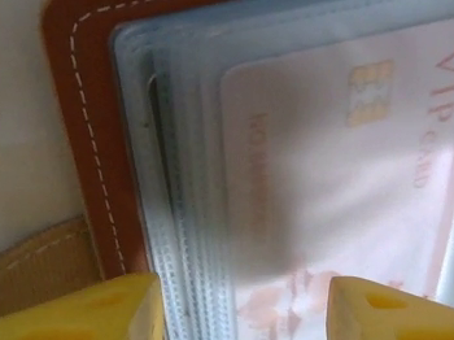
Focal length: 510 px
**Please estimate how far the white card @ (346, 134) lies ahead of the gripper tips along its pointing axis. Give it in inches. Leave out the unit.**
0.4

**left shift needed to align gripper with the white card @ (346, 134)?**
No

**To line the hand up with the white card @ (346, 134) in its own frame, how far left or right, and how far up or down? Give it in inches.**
right 0.7, up 1.2

